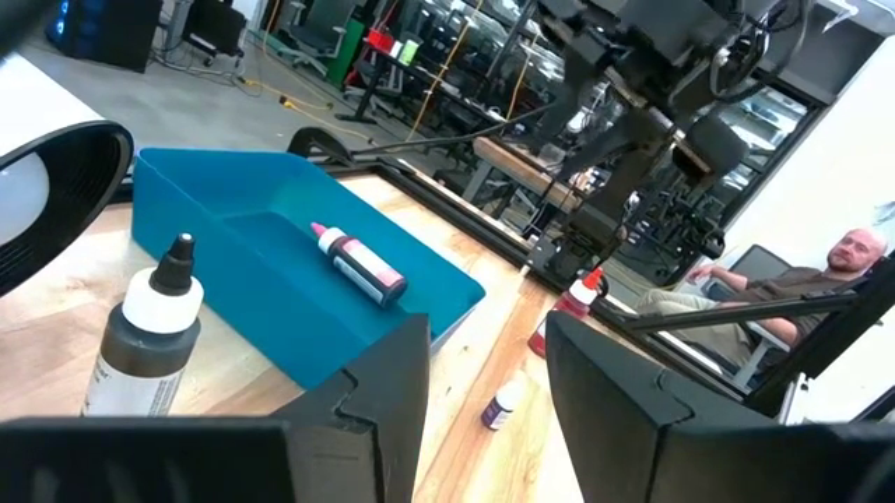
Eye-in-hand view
How far away along the pointing direction is the small bottle at (150, 336) from the gripper fingertips? Tell me briefly. About 6.1 cm.
How much does the wrist need to advance for the fingertips to be even with the pink bottle at (576, 299)? Tell me briefly. 36.6 cm forward.
On which side, left or right, of the fingers is the small bottle at (150, 336)? Tell me briefly. That's left.
Find the left/right offset of the pink bottle at (576, 299) relative to the tips of the gripper. Tell me briefly. For the pink bottle at (576, 299): 13.0 cm right.
How much higher or lower than the tool line is the small bottle at (150, 336), as seen by the wrist camera? Tell me briefly. Just 3.6 cm down.
